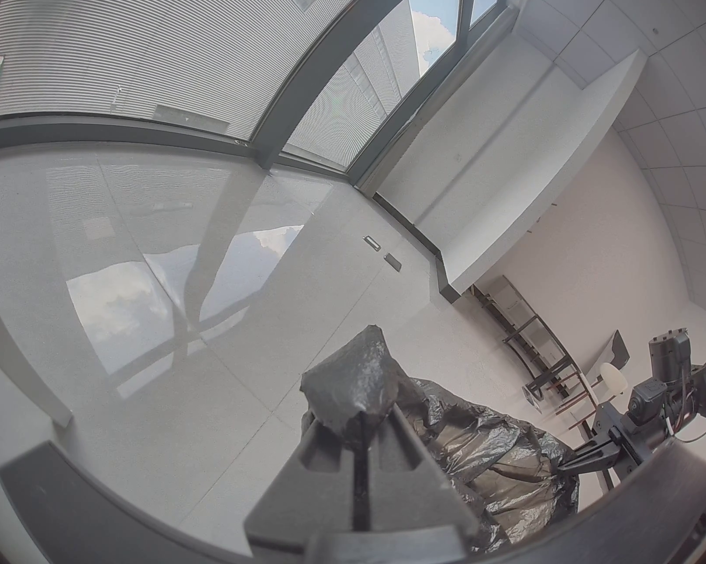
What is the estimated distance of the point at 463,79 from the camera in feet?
5.508

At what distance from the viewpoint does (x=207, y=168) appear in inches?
26.71

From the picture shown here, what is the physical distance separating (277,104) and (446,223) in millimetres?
2199

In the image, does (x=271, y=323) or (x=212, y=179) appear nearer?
(x=271, y=323)

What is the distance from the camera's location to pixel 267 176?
1006 mm

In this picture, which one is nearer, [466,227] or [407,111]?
[407,111]

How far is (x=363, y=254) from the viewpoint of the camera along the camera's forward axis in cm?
109.8

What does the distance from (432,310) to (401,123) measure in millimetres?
1961

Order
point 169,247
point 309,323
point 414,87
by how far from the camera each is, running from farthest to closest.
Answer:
point 414,87 → point 309,323 → point 169,247

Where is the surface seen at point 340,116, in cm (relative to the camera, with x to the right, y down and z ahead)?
(-9.4, -122.1, 141.7)

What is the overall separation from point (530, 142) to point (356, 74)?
6.929 feet

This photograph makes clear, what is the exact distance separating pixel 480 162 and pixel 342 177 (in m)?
1.579

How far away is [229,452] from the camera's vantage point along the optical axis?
25.2 centimetres

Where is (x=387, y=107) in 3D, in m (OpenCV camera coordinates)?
(0.332, -1.672, 1.799)

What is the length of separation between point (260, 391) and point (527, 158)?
9.886 ft

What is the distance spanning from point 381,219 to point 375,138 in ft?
3.107

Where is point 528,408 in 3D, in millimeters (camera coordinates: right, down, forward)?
(1194, 890, 1191)

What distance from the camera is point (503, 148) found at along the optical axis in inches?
77.94

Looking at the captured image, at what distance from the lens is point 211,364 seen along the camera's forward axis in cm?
32.6

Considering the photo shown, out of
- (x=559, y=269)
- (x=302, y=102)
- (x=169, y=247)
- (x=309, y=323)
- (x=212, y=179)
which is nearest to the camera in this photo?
(x=169, y=247)

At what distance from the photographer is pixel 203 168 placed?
2.194 feet

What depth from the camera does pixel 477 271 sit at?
144.7 centimetres

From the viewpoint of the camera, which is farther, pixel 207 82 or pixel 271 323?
pixel 207 82
